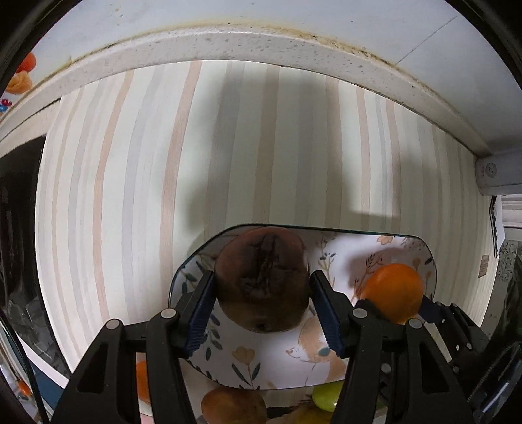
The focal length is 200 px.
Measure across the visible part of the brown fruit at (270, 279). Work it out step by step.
Real span ≈ 5.0 cm
Opposite edges: (216, 284), (309, 276)
Span in pixels = √((309 - 216)² + (284 - 276)²) = 93 px
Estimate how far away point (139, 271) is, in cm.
15.2
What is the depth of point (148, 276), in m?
0.154
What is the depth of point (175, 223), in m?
0.156
